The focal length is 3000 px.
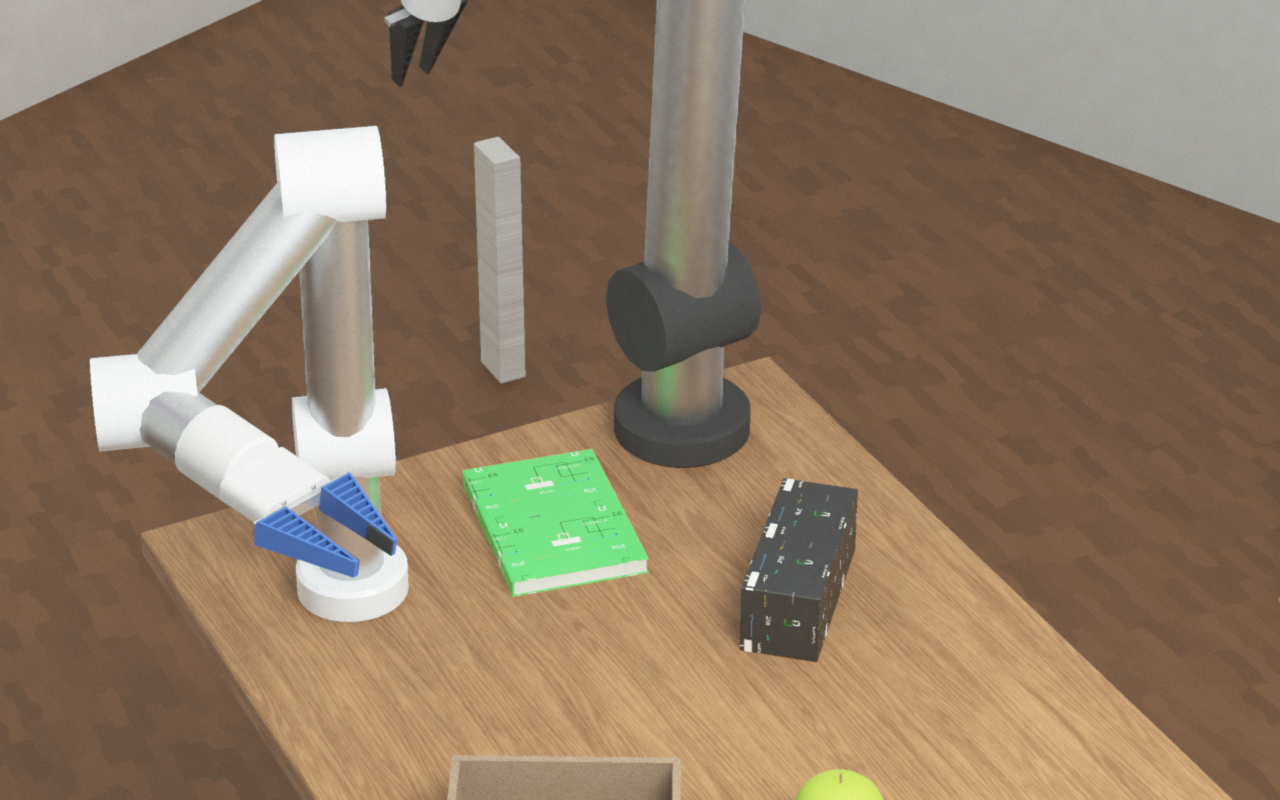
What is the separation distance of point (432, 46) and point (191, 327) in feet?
2.874

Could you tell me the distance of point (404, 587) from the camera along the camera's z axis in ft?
9.327

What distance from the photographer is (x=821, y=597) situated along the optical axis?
2.740m

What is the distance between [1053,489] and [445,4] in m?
1.553

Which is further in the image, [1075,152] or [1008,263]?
[1075,152]

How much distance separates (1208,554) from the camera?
4297 mm

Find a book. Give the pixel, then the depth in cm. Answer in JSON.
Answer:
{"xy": [554, 522], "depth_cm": 293.1}

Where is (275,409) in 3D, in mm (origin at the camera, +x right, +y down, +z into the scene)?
(-561, 15, 4616)

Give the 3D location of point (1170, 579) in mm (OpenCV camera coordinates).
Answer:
(752, 254, 4246)

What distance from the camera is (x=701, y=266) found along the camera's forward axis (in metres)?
2.940

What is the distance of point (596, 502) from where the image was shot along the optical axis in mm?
2960

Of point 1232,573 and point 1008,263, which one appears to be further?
point 1008,263

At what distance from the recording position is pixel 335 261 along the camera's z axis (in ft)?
8.512

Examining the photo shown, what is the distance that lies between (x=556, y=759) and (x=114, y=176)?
2.907m

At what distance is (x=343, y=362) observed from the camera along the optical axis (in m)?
2.670

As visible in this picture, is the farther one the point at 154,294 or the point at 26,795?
the point at 154,294

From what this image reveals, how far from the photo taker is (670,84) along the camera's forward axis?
2.826 m

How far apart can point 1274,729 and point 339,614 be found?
162.4cm
